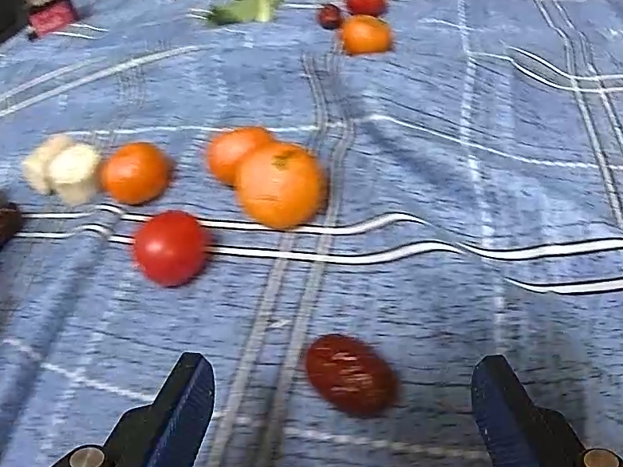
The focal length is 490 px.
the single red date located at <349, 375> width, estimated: 2.1 centimetres
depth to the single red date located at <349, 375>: 14.1 centimetres
